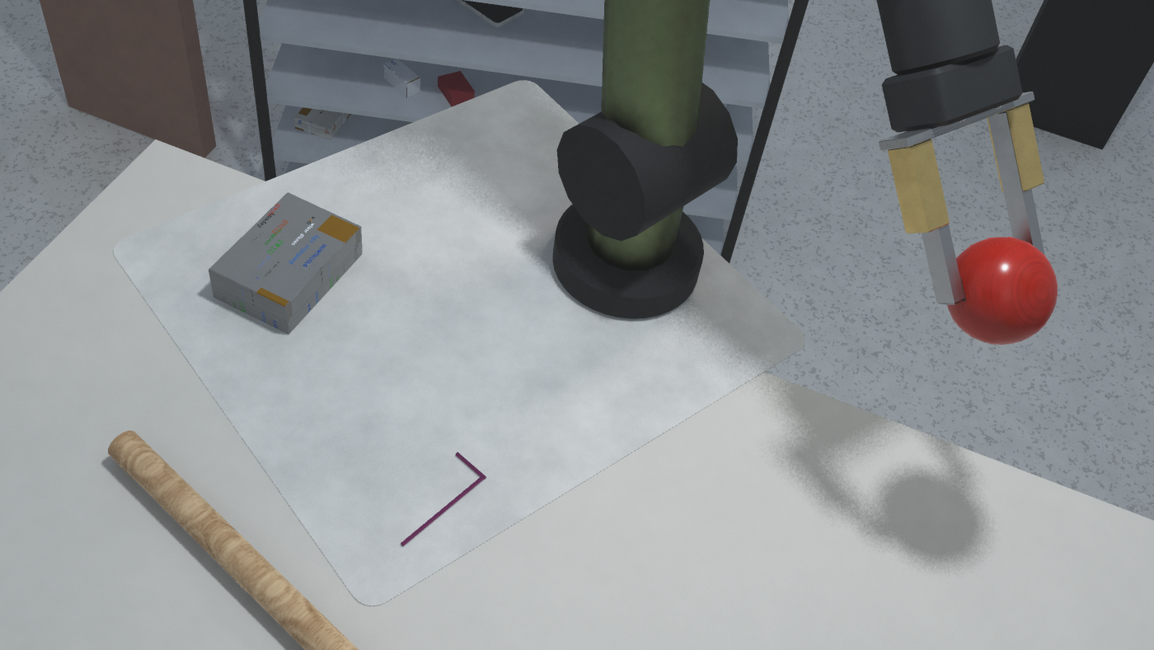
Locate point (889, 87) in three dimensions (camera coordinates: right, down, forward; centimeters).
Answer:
(19.6, -14.9, 75.4)

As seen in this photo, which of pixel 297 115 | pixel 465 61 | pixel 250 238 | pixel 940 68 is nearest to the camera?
pixel 940 68

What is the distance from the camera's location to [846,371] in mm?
2154

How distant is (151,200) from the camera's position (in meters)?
1.079

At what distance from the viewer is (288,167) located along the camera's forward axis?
7.600 ft

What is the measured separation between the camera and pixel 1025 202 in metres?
0.789

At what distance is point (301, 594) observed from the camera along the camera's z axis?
83.1cm

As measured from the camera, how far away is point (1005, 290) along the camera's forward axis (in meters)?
0.749

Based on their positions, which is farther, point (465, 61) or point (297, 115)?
point (297, 115)

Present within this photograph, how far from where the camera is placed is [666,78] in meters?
0.893

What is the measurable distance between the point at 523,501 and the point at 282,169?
61.64 inches

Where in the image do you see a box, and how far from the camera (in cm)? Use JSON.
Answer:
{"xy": [286, 262], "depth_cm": 100.0}

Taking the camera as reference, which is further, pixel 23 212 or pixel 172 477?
pixel 23 212

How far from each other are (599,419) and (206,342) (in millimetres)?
328

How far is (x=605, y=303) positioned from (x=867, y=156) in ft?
5.424

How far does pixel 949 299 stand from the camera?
29.94 inches

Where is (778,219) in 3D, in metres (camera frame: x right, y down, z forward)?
(0.401, -0.211, 2.389)

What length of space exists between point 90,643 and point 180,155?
485 millimetres
